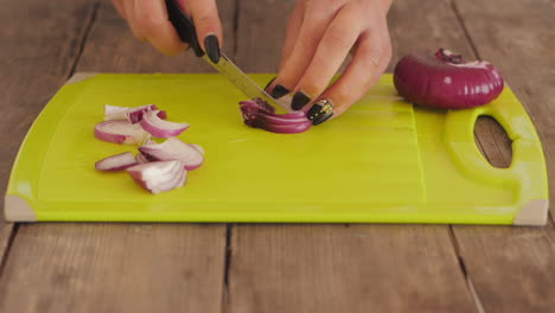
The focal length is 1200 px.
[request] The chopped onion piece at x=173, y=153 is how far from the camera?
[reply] 79 cm
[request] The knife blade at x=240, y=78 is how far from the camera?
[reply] 86 cm
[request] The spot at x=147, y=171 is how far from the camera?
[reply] 76 cm
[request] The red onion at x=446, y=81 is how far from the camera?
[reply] 85 cm
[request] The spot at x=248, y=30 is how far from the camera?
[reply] 104 cm
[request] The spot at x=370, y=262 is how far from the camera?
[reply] 72 cm
